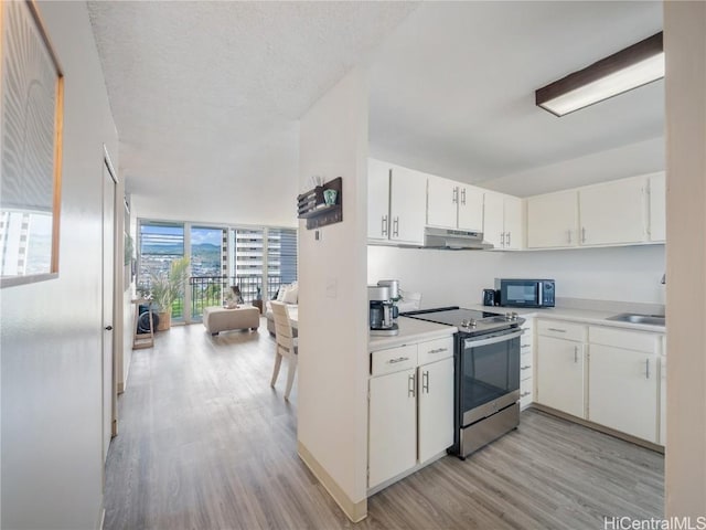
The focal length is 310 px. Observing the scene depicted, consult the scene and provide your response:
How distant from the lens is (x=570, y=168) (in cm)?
325

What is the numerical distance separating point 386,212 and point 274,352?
3.42m

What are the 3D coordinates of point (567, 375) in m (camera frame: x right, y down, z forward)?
(1.88, 0.97, 2.68)

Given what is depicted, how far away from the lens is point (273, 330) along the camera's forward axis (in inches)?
229

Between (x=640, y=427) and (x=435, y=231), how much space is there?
2.11 metres

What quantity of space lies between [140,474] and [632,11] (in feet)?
12.1

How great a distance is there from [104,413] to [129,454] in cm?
56

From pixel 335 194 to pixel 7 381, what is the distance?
4.76 ft

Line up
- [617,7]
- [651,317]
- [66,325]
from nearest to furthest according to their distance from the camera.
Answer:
[66,325]
[617,7]
[651,317]

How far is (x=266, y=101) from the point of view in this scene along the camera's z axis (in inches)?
79.0

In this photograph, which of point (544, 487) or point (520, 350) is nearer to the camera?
point (544, 487)

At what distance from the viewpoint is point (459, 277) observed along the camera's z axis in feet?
13.2

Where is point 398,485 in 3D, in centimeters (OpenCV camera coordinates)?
(29, 137, 190)

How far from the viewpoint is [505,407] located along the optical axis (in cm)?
245

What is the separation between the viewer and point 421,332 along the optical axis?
2.00 meters

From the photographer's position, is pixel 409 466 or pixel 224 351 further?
pixel 224 351

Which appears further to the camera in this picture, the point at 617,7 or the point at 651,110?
the point at 651,110

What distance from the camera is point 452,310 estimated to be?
10.3 feet

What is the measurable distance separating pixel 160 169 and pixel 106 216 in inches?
67.0

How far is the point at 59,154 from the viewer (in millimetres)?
906

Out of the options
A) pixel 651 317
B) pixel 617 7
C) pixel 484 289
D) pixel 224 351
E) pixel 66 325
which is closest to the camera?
pixel 66 325

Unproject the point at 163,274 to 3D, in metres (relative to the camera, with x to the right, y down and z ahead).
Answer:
(-3.93, 0.19, 6.35)

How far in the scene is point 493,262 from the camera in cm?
376
